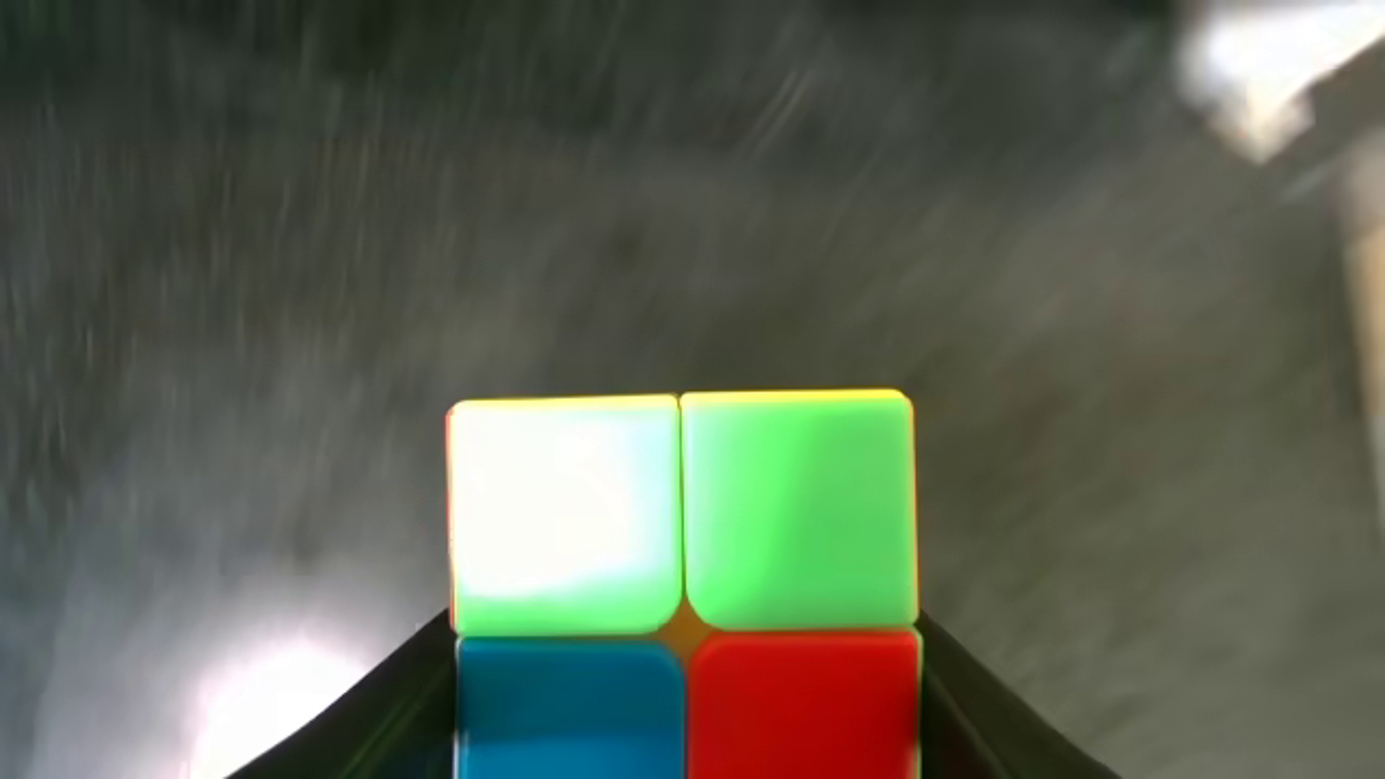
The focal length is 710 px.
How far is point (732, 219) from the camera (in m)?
0.228
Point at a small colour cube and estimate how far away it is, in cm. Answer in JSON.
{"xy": [801, 533], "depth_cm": 7.8}
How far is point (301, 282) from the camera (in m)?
0.204
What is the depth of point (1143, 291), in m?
0.246
